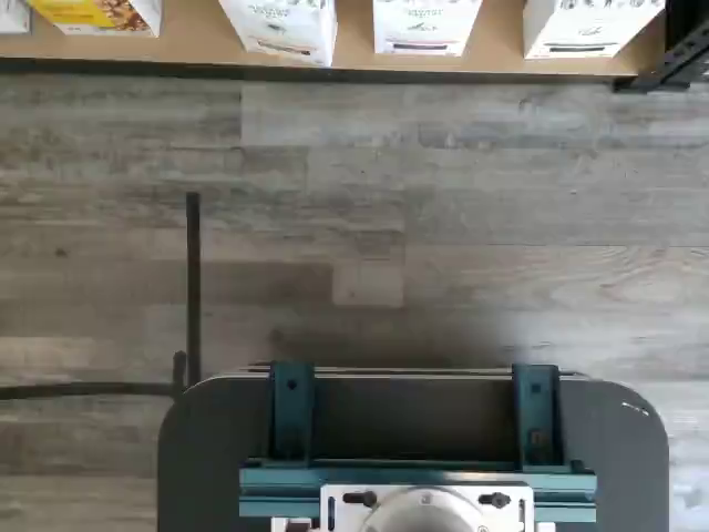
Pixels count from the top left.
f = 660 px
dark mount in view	yes
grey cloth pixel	not in the image
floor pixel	(443, 222)
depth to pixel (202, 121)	100.2 centimeters
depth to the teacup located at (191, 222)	no teacup visible
